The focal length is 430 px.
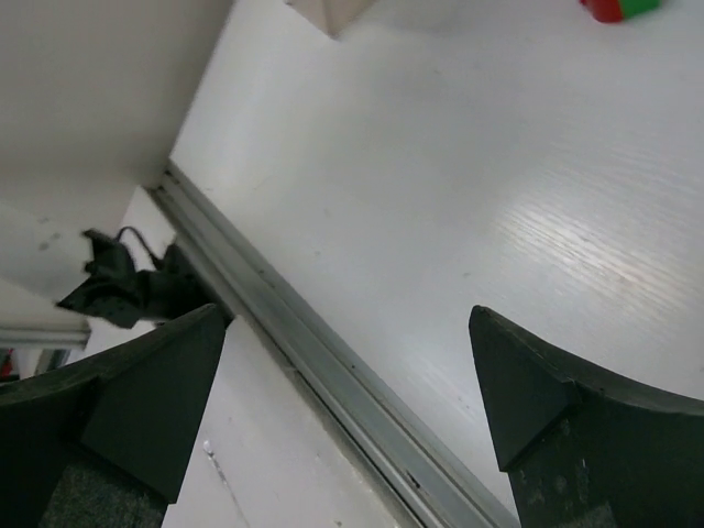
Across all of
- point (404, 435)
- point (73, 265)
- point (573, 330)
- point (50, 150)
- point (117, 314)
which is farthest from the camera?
point (50, 150)

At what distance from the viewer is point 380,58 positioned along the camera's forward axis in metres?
0.414

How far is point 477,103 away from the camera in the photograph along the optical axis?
1.094 ft

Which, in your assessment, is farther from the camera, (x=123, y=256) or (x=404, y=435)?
(x=123, y=256)

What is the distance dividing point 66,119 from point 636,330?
0.747 meters

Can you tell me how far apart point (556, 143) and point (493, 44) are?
0.105m

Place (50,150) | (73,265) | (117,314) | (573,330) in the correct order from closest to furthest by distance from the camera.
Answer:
(573,330)
(73,265)
(117,314)
(50,150)

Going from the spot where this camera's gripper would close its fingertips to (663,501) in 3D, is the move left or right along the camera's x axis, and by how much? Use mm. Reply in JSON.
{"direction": "right", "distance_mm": 47}

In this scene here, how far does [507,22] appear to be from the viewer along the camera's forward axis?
330mm

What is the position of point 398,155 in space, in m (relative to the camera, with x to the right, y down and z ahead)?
(0.032, -0.092, 0.377)

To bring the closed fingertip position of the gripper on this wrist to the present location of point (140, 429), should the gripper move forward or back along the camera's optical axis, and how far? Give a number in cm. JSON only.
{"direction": "back", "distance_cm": 5.4}

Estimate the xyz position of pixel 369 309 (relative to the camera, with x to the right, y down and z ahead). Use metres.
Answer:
(0.006, 0.041, 0.368)

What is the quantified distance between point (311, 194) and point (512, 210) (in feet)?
0.706

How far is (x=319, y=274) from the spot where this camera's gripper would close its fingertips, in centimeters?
26.9

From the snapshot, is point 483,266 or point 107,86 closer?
point 483,266

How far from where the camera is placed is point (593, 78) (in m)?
0.280

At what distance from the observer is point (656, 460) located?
0.056 meters

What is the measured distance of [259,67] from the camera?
0.559 meters

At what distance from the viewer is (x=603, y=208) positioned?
26.2 cm

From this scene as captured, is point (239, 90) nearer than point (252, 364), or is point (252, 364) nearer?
point (252, 364)

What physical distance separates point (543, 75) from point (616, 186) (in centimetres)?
10.0

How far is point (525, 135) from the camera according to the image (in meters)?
0.304

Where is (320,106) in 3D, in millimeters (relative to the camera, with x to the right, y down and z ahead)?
(-44, -165, 460)

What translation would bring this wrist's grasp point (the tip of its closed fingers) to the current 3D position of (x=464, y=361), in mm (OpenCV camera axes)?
(78, 51, 154)

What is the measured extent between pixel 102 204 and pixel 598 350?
0.748m

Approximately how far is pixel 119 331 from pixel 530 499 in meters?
0.733

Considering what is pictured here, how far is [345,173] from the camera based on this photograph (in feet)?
1.364
